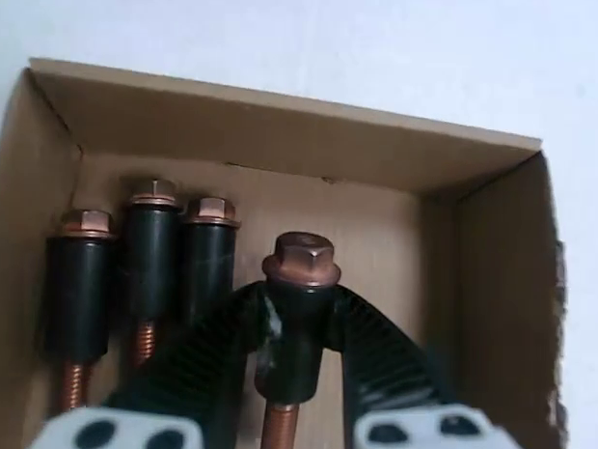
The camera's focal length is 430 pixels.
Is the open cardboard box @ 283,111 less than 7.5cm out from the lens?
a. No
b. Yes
a
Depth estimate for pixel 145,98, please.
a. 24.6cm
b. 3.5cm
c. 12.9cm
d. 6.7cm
c
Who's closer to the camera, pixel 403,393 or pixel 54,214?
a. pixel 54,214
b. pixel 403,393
b
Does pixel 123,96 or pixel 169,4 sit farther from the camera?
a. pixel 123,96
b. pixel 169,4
b
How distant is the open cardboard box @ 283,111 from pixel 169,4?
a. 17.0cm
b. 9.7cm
b
